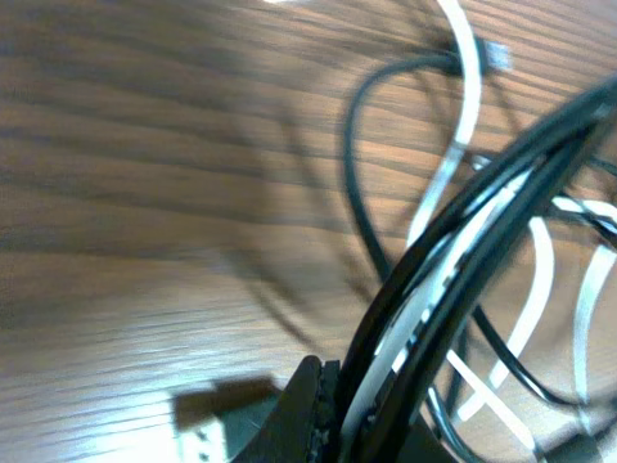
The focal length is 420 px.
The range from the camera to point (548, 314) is 20.3 centimetres.
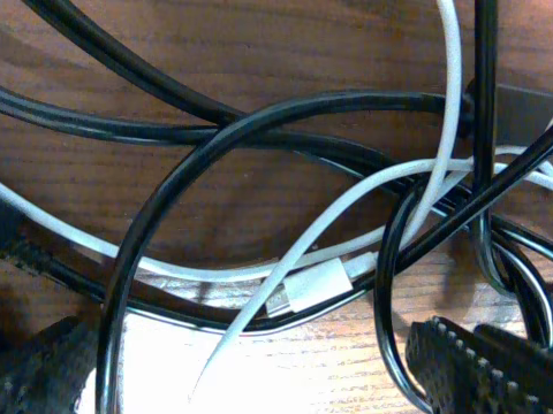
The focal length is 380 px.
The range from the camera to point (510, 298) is 12.1 centimetres.
